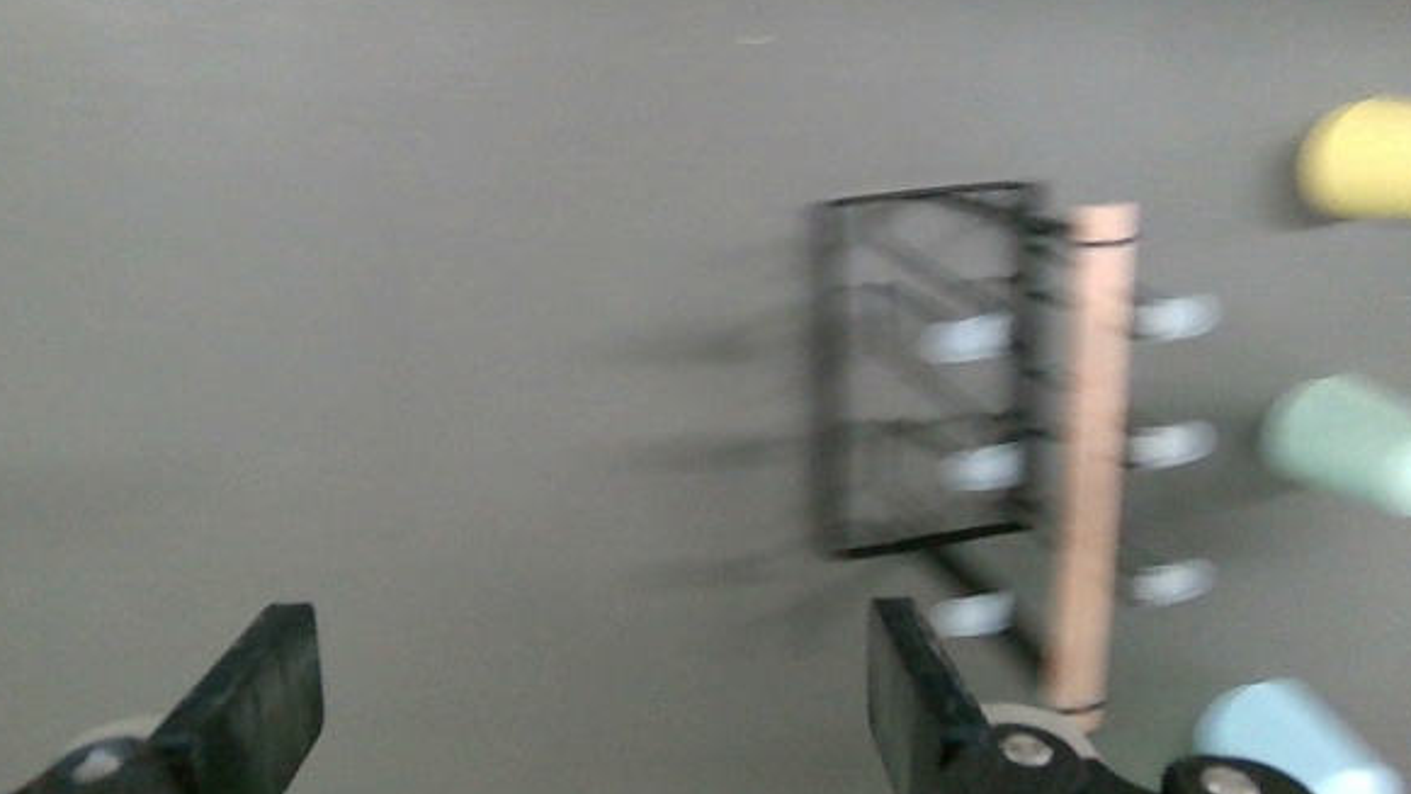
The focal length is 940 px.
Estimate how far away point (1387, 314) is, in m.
0.623
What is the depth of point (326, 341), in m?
0.525
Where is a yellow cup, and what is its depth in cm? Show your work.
Pixel: (1363, 151)
Opposite edges: (1361, 103), (1361, 217)
Size in the image = 217 - 103 = 114 px
True size ≈ 7.1 cm
Distance from the camera = focal length × true size / size in the image = 940 × 7.1 / 114 = 58.5 cm
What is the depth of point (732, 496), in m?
0.579
